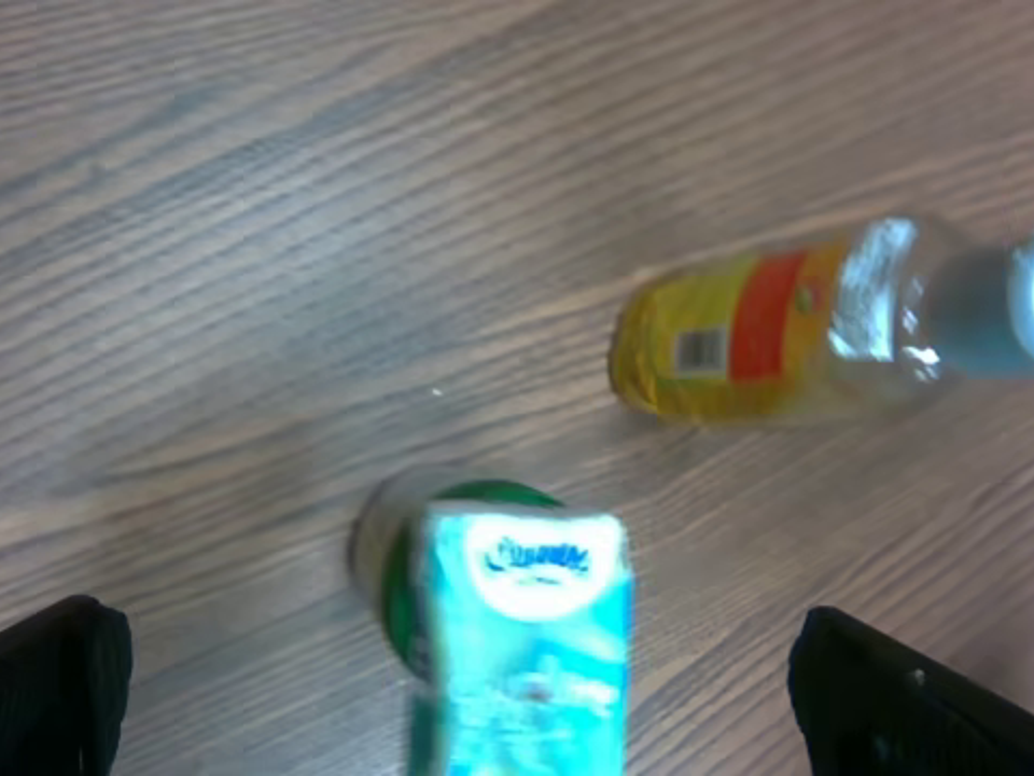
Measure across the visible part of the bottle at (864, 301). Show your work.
Real span ≈ 5.0 cm
Edge pixels: (851, 228), (883, 408)
Span in pixels = √((883 − 851)² + (408 − 228)²) = 183 px
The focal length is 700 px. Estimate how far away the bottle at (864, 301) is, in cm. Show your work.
Distance from the camera = focal length × real span / span in pixels = 700 × 5.0 / 183 = 19.1 cm
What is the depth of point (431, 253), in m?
0.278
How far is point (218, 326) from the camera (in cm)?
25.6
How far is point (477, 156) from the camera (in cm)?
28.3
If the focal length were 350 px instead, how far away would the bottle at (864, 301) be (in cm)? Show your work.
Distance from the camera = focal length × real span / span in pixels = 350 × 5.0 / 183 = 9.6 cm
